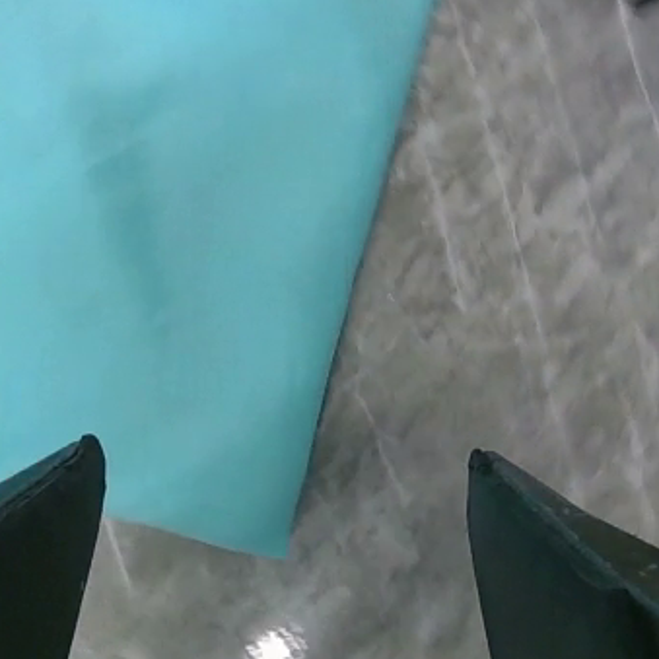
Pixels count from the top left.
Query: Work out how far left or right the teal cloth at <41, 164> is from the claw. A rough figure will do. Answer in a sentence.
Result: Centering the tool tip on the teal cloth at <41, 164> calls for a sideways translation of 0.10 meters left.
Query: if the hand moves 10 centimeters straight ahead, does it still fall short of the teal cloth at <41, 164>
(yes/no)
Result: Yes.
